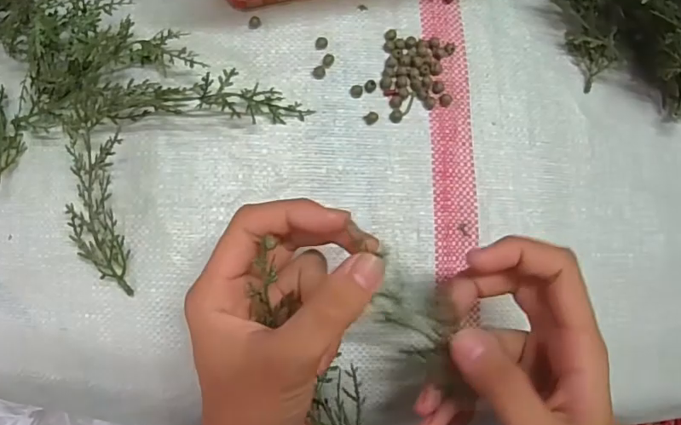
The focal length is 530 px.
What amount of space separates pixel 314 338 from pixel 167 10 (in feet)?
0.776

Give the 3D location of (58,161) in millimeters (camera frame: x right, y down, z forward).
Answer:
(-178, -35, 299)

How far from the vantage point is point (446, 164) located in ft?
1.062

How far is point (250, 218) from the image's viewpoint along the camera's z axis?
236mm

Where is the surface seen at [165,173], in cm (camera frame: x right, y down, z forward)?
(-10.3, -2.4, 30.0)

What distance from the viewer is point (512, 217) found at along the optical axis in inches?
12.77

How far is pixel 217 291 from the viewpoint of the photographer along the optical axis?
235mm

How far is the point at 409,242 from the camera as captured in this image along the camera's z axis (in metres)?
0.314

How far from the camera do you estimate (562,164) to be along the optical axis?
0.331 m

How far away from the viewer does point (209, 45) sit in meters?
0.317

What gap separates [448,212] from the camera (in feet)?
1.051

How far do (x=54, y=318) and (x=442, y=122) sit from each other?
0.899 ft

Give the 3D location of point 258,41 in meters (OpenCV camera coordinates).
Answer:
(-0.050, -0.111, 0.322)

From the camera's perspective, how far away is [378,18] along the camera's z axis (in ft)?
1.085
